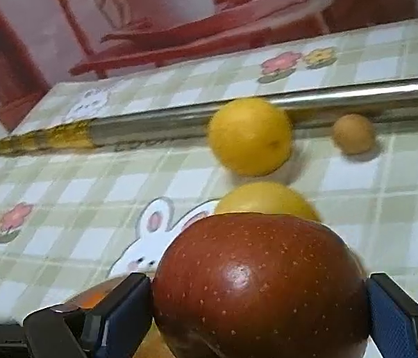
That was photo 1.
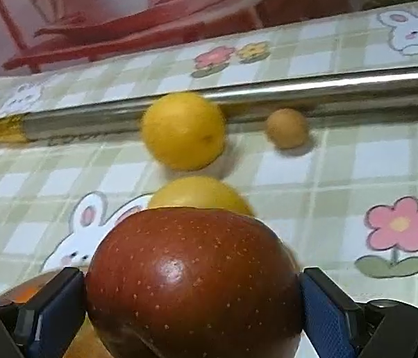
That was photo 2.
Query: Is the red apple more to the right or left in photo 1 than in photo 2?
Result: right
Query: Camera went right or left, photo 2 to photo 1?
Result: left
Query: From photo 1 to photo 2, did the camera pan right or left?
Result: right
